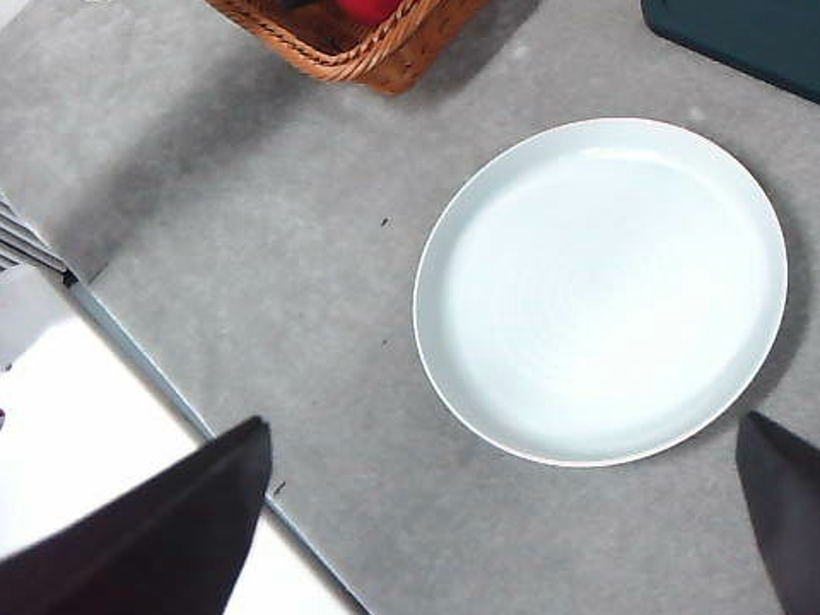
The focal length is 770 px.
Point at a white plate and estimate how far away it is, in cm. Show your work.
Location: (602, 281)
Edges: (421, 351), (779, 232)
Span in the image = sqrt((779 - 421)^2 + (351 - 232)^2) = 377 px
Physical span: about 18.3 cm
Distance from the camera = focal length * physical span / span in the image = 770 * 18.3 / 377 = 37.4 cm
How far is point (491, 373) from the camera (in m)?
0.387
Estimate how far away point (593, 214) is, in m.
0.408
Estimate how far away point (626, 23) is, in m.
0.464
